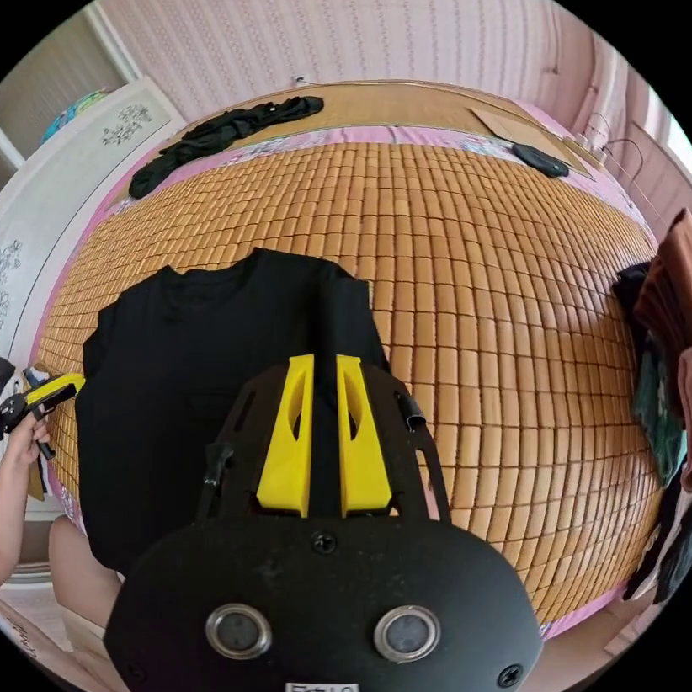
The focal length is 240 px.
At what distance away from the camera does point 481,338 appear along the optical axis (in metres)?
0.266

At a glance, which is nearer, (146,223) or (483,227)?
(483,227)

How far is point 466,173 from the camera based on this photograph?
39.3cm

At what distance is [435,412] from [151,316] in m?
0.459

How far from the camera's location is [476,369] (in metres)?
0.253

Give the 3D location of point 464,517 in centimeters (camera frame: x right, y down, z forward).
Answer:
(13.0, 17.8, 19.3)

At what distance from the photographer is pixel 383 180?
395 millimetres

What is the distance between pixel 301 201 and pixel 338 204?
0.241ft

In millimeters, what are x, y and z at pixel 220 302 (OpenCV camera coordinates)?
(-184, -66, 316)

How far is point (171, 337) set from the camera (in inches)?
11.98

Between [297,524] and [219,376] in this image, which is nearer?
[297,524]

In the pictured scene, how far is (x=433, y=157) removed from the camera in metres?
0.419

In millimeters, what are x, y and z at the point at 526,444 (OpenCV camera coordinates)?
(211, 109, 212)

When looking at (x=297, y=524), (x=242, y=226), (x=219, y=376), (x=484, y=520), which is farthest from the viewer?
(x=242, y=226)

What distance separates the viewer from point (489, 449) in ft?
0.713

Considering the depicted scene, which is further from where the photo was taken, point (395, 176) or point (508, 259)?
point (395, 176)

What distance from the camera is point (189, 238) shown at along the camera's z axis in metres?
0.406

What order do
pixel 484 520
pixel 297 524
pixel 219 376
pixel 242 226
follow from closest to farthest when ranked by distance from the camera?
pixel 297 524 < pixel 484 520 < pixel 219 376 < pixel 242 226

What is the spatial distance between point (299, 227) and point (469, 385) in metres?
0.345

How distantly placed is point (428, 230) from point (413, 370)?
0.228 m

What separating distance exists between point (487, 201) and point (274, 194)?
0.416 meters

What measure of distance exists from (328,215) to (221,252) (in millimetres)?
202

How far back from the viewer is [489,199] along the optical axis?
1.178 feet
